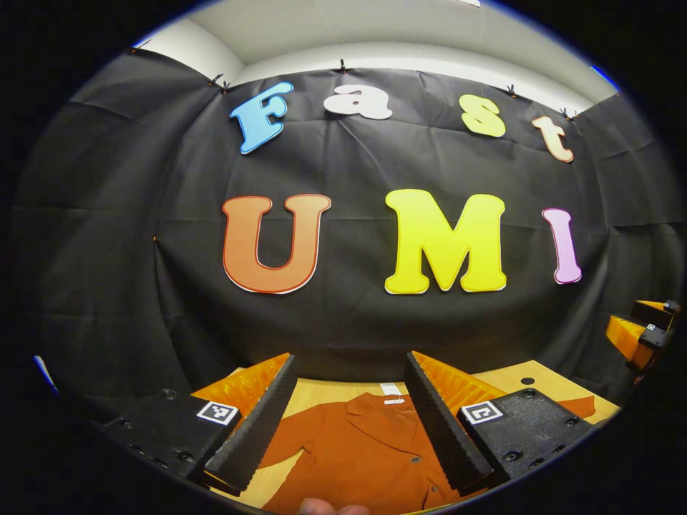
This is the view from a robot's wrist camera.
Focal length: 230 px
Looking through the camera, the spot at (368, 294) is about 18.0 inches away.
The distance of the spot at (386, 198) from the spot at (368, 294) is about 9.0 inches.
The camera is separated from the spot at (386, 198) by 18.1 inches.
